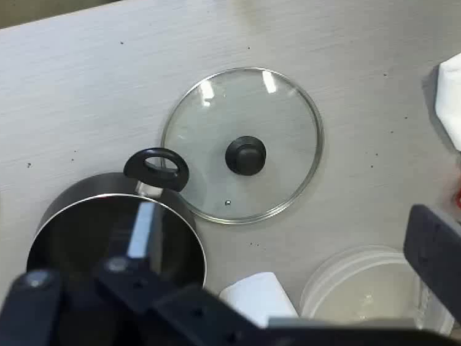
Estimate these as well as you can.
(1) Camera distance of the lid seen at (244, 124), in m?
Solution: 0.67m
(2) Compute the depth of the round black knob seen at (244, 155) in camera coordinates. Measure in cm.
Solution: 66cm
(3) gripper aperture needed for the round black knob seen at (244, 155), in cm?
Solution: 6cm
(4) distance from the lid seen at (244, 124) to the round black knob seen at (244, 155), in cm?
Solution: 5cm
